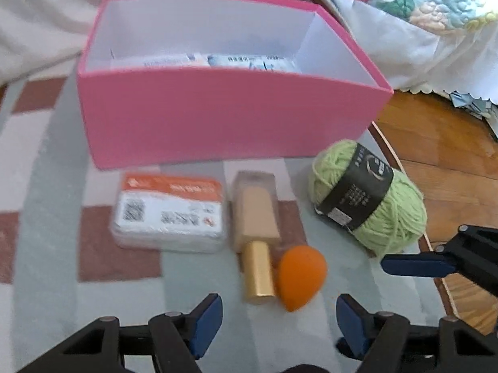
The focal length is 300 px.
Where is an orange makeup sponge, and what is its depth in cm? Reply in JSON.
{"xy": [301, 265], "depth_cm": 22.1}
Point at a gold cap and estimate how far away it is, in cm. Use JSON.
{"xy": [256, 256], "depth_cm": 22.1}
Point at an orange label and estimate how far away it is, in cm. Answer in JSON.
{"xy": [205, 189], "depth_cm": 22.4}
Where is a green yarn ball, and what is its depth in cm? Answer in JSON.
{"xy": [397, 222], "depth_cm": 23.8}
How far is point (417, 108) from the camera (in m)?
0.507
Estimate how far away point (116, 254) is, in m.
0.206
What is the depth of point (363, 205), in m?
0.245
